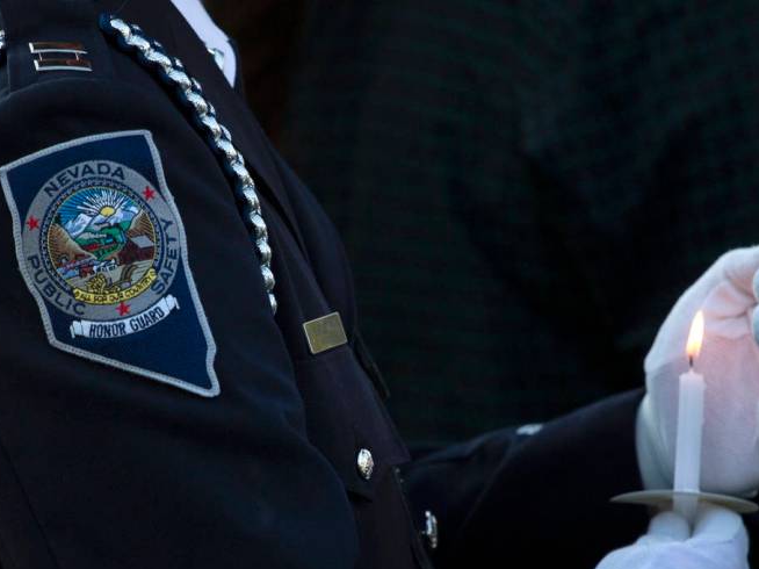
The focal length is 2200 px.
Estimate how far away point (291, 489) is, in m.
0.870
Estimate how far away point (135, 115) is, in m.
0.871
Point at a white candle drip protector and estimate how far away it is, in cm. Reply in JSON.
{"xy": [685, 499], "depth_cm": 106.4}
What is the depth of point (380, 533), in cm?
99.2
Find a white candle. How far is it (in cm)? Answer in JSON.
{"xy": [689, 425], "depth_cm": 105.1}
